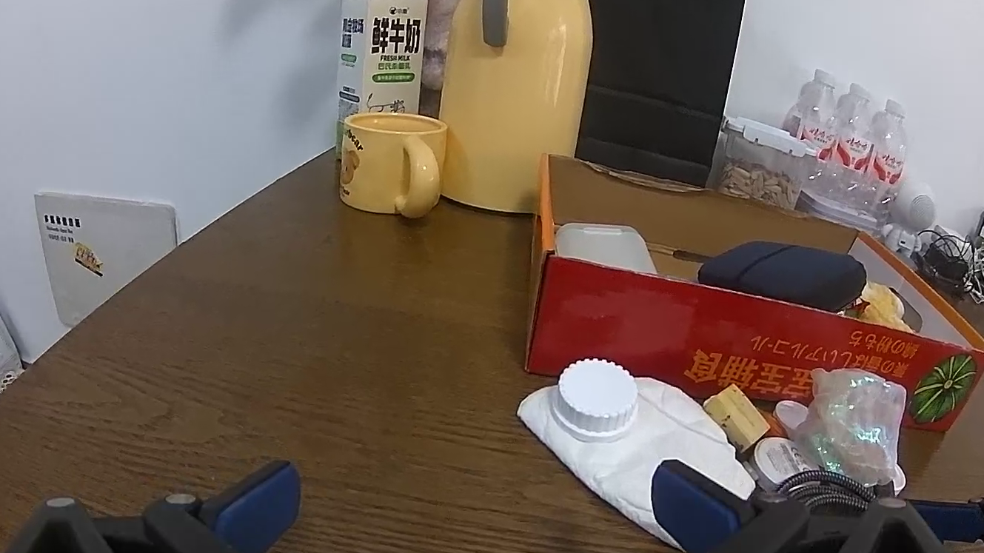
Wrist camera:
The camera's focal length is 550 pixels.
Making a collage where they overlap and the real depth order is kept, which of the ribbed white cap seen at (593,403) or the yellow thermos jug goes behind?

the yellow thermos jug

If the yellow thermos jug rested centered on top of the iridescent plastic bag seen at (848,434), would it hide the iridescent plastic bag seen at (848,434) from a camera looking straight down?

yes

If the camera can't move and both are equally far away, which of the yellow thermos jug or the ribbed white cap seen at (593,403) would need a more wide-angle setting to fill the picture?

the yellow thermos jug

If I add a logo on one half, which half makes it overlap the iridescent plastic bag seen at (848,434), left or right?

right

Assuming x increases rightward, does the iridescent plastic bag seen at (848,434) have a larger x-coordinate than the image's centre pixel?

yes

